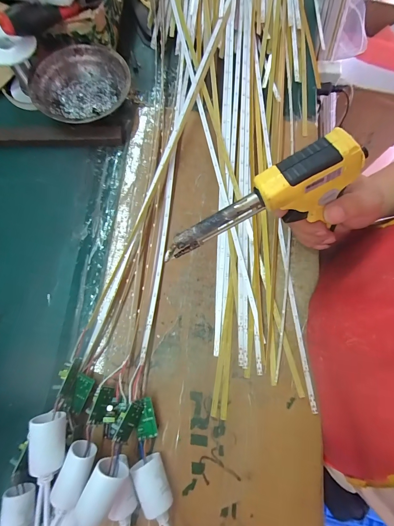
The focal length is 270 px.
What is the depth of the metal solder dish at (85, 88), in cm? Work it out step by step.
Opposite edges: (27, 85), (130, 85)
Real size ≈ 14.2 cm
Apparent size = 130 - 27 = 103 px
Distance = focal length * real size / apparent size = 270 * 14.2 / 103 = 37.2 cm
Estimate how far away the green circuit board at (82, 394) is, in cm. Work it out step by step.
Opposite edges: (87, 375), (72, 413)
Real size ≈ 4.3 cm
Apparent size = sqrt((87 - 72)^2 + (413 - 375)^2) = 41 px
Distance = focal length * real size / apparent size = 270 * 4.3 / 41 = 28.3 cm
